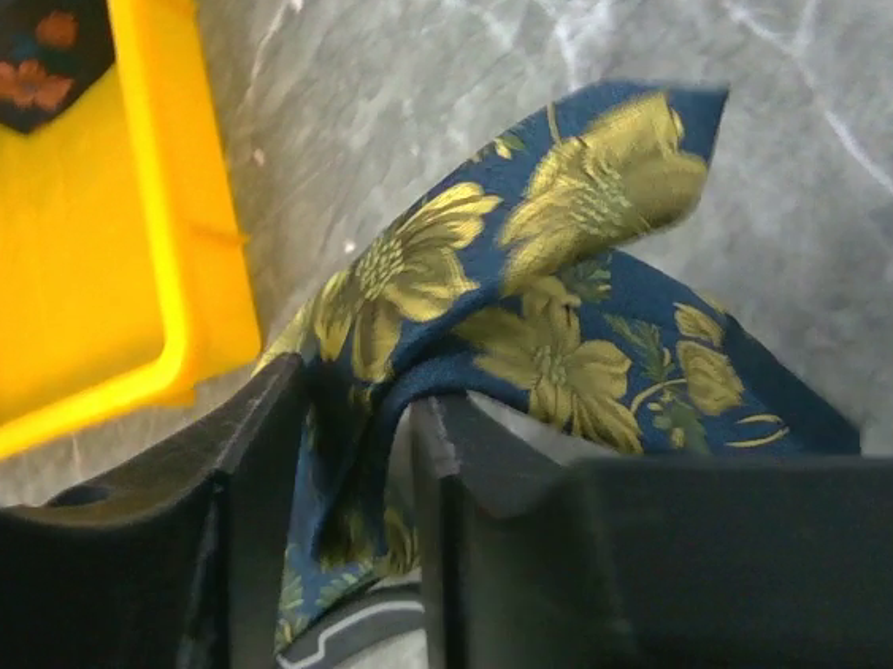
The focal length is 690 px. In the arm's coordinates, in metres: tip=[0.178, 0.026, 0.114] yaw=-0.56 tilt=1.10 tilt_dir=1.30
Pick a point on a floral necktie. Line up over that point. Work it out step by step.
Floral necktie: at (452, 279)
Where the gripper would land: (357, 371)
Error right in the image ≈ 0.029 m
Error up in the image ≈ 0.016 m
Image right, in the arm's axes = (cos(yaw), sin(yaw)) = (cos(-0.56), sin(-0.56)) = (0.847, -0.531)
Image up, in the arm's axes = (-sin(yaw), cos(yaw)) = (0.531, 0.847)
Move = error right · image right + error up · image up = 0.029 · (0.847, -0.531) + 0.016 · (0.531, 0.847) = (0.033, -0.002) m
New position = tip + move = (0.178, 0.026) + (0.033, -0.002) = (0.211, 0.024) m
Distance to move = √(0.033² + (-0.002)²) = 0.033 m
Lined up already (within 0.02 m)? 0.033 ≥ 0.02, so no
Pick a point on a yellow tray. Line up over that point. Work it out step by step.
Yellow tray: at (42, 305)
Where the gripper would land: (357, 371)
Error right in the image ≈ -0.265 m
Error up in the image ≈ 0.042 m
Image right, in the arm's axes = (cos(yaw), sin(yaw)) = (cos(-0.56), sin(-0.56)) = (0.847, -0.531)
Image up, in the arm's axes = (-sin(yaw), cos(yaw)) = (0.531, 0.847)
Move = error right · image right + error up · image up = -0.265 · (0.847, -0.531) + 0.042 · (0.531, 0.847) = (-0.202, 0.176) m
New position = tip + move = (0.178, 0.026) + (-0.202, 0.176) = (-0.024, 0.202) m
Distance to move = √((-0.202)² + 0.176²) = 0.268 m
Lined up already (within 0.02 m)? 0.268 ≥ 0.02, so no
